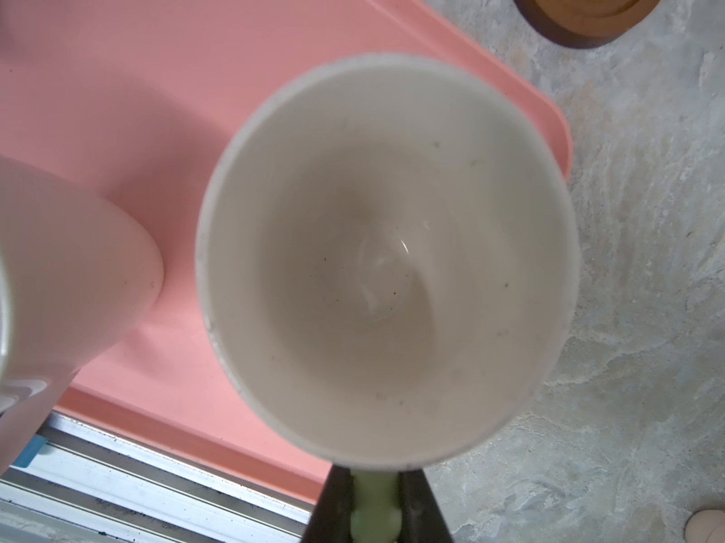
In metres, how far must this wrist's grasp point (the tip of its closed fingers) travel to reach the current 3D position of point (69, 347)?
0.102

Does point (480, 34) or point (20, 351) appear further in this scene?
point (480, 34)

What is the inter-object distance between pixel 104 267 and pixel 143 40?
124mm

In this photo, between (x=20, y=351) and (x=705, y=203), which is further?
(x=705, y=203)

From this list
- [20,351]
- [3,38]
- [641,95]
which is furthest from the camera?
[641,95]

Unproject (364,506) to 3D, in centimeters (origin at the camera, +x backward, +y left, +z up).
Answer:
(-7.2, -0.1, -5.5)

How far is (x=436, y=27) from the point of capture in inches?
7.00

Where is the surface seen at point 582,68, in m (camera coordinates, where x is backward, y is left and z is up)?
(-0.199, -0.140, 0.120)

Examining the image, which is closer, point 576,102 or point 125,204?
point 125,204

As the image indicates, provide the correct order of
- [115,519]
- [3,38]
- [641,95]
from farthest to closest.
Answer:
1. [641,95]
2. [115,519]
3. [3,38]

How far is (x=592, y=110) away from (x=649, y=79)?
1.69 inches

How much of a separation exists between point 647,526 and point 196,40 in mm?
452

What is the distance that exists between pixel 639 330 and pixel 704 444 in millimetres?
117

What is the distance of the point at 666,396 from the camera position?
0.738 ft

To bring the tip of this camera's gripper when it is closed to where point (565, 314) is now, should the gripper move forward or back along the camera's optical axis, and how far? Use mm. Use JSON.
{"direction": "back", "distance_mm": 24}

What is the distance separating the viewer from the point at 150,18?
6.63 inches

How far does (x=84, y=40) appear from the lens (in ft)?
0.544

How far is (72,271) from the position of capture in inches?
3.87

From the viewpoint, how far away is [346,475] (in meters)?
0.076

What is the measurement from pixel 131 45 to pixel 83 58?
2.4 centimetres

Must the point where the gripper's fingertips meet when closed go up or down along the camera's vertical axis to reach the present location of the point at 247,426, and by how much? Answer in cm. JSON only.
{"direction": "down", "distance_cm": 3.5}

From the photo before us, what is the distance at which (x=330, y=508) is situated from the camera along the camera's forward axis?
0.066 meters

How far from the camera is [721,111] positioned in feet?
0.696

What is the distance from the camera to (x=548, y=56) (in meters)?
0.196

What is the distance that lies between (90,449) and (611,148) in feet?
1.228

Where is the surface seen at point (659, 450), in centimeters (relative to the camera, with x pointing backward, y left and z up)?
(-22.8, -23.6, -13.3)

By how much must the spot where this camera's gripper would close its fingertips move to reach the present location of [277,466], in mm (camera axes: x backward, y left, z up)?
(-101, 56, -62)
